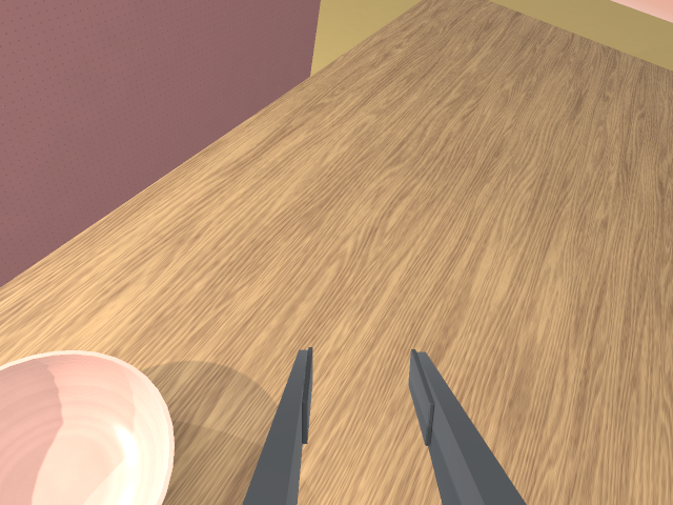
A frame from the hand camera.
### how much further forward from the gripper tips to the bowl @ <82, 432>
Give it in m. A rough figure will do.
0.15 meters along the approach axis.

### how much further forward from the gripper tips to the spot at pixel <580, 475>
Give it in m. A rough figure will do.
0.18 meters along the approach axis.

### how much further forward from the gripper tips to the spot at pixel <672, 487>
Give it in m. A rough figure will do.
0.18 meters along the approach axis.

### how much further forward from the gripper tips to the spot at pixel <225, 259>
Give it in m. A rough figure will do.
0.30 meters along the approach axis.

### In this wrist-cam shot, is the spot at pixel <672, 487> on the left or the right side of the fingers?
It's right for the spot at pixel <672, 487>.

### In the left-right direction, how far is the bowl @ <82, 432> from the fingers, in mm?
185 millimeters left.

